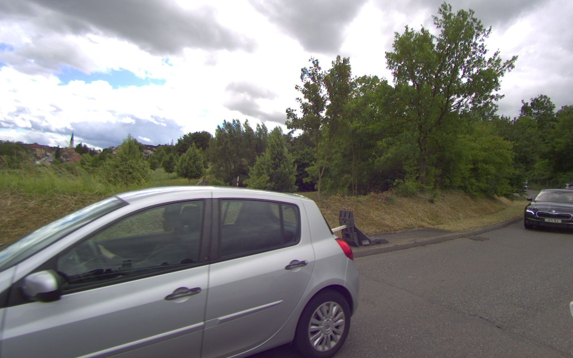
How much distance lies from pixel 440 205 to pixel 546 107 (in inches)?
2964

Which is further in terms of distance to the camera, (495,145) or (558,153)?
(558,153)

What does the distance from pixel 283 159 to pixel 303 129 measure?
48.4 feet

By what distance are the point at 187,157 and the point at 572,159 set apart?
179 feet

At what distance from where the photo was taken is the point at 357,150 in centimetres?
1950

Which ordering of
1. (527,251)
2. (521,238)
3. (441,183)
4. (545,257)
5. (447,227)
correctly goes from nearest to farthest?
(545,257) → (527,251) → (521,238) → (447,227) → (441,183)

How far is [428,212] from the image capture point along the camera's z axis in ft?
39.3

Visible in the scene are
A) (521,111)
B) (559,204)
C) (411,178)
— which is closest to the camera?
(559,204)

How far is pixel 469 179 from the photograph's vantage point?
57.5 feet

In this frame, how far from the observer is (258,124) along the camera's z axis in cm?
6381

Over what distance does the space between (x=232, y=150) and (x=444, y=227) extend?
55.5 m

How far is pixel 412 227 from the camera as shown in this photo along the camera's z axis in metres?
9.82

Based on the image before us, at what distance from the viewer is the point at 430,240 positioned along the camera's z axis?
8253 mm

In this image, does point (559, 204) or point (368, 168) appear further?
point (368, 168)

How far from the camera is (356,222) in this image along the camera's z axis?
3083 millimetres

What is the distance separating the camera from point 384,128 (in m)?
18.0

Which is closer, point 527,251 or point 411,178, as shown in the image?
point 527,251

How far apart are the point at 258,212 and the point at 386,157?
778 inches

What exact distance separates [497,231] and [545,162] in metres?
47.1

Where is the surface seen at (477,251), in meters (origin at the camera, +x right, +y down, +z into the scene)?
(4.33, 1.59, 6.96)

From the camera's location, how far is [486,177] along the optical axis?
18.6 m

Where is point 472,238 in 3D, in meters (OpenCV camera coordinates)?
(5.26, 1.62, 8.67)

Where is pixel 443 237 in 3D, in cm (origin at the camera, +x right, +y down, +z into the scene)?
(448, 161, 875)
